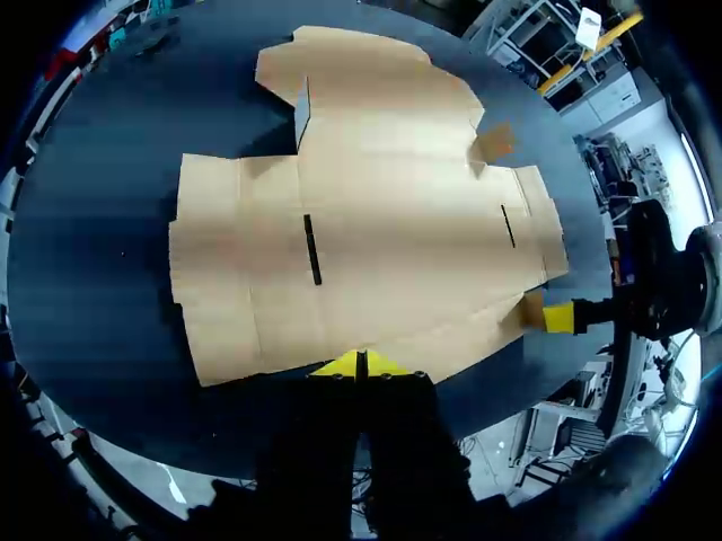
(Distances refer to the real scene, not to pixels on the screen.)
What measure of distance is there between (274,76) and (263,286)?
0.621 ft

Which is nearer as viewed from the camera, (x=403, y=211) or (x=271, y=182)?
(x=271, y=182)

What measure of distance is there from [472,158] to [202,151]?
9.42 inches

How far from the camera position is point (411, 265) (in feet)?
0.529

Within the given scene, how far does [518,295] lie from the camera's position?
19.2 centimetres

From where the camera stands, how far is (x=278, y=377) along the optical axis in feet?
0.405

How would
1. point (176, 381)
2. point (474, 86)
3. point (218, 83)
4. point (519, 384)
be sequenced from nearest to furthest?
point (176, 381) → point (218, 83) → point (519, 384) → point (474, 86)

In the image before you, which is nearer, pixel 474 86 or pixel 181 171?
pixel 181 171

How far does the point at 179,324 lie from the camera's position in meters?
0.110

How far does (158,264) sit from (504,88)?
1.835 feet

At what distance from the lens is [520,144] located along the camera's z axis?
25.5 centimetres

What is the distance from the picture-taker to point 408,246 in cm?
16.3

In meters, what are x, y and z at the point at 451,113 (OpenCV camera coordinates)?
(0.099, -0.168, 0.213)

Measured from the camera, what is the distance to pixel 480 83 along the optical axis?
26.5cm

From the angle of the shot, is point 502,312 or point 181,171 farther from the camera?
point 502,312

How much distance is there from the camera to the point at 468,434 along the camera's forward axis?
157mm

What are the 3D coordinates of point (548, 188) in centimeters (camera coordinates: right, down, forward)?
(27.3, -11.2, 25.9)

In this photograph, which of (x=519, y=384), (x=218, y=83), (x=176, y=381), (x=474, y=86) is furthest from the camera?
(x=474, y=86)

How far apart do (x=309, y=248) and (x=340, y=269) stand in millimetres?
23

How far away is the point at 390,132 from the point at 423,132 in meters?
0.036

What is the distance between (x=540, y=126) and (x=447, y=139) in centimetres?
33.7

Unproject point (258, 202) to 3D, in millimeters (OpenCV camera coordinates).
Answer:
(-65, -39, 136)

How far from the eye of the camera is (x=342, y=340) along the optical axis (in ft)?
0.455
